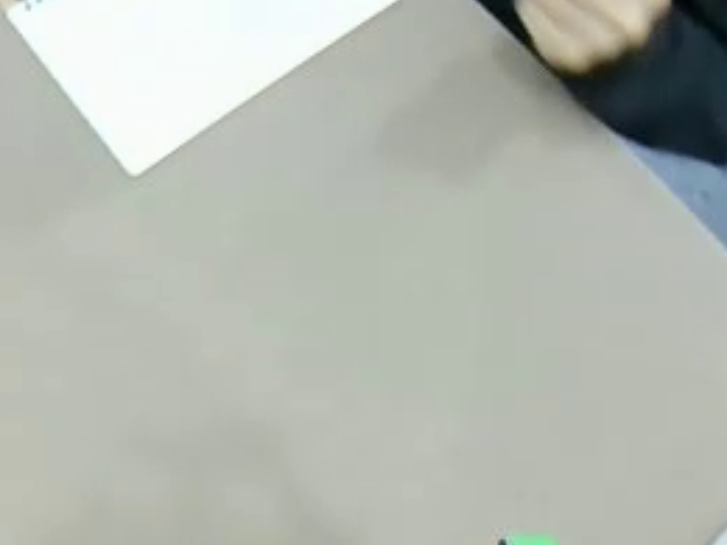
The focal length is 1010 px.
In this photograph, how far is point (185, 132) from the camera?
0.593m

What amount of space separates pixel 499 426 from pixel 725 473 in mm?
146

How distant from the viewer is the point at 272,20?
618 mm

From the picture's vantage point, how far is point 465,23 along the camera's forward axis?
637 millimetres

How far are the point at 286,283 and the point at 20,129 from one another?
0.608 feet

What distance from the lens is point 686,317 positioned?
0.603 m

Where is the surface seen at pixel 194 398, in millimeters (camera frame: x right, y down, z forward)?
(-93, 69, 553)

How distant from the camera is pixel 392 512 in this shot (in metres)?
0.550

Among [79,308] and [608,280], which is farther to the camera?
[608,280]

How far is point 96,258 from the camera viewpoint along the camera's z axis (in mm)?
567

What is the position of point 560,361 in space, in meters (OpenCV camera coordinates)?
(0.115, 0.051, 0.585)

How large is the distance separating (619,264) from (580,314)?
4.2 centimetres

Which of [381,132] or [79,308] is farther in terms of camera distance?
[381,132]

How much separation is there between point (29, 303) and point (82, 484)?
108 millimetres

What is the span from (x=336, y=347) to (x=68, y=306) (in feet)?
0.505

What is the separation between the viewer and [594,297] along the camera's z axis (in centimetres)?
59.8

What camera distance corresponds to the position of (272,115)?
60.2 centimetres

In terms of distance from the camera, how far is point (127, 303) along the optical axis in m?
0.562

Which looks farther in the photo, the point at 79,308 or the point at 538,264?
the point at 538,264

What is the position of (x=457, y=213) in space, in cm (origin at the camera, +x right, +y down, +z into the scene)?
(5.6, -3.5, 60.0)

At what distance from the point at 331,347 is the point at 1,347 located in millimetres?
187
